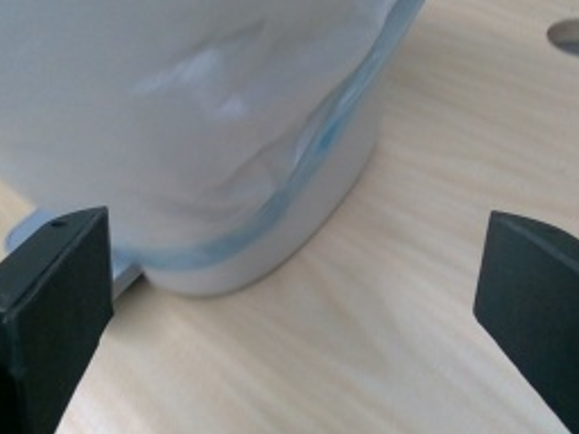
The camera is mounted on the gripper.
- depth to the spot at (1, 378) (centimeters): 6
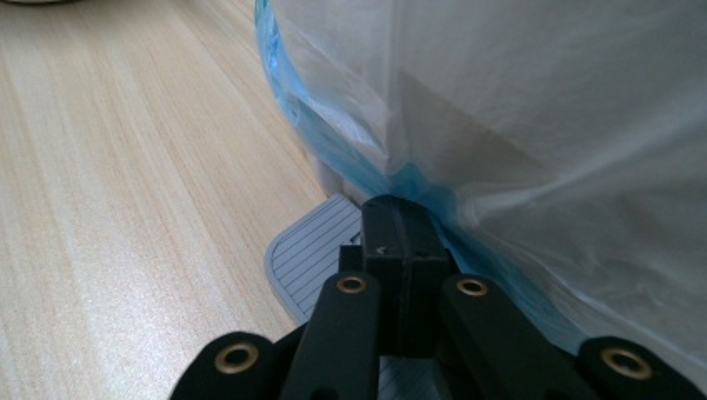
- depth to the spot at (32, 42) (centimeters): 18
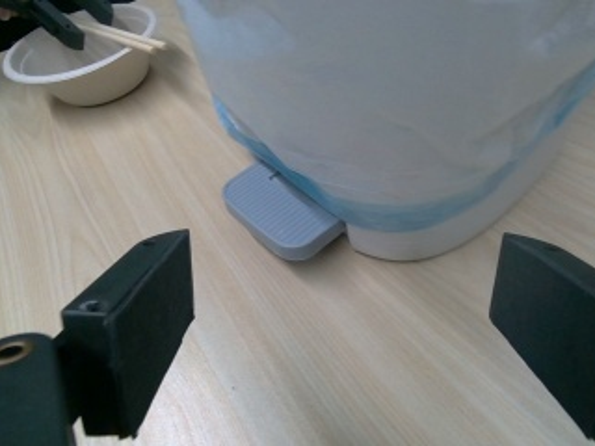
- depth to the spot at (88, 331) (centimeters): 6
